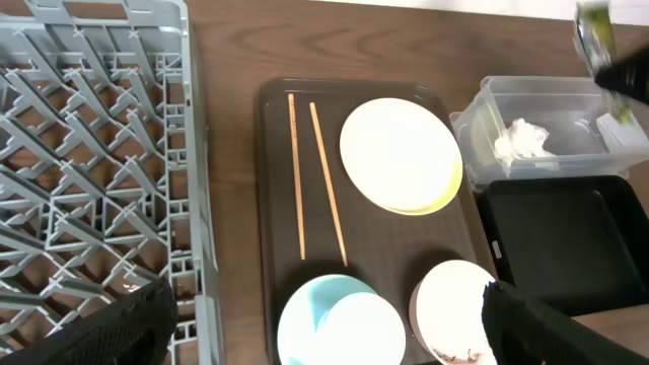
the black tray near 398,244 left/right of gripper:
Right.
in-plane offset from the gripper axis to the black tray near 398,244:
Right: 93 millimeters and down: 190 millimeters.
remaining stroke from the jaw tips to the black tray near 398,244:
280 millimeters.
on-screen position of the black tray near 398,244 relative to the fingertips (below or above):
Above.
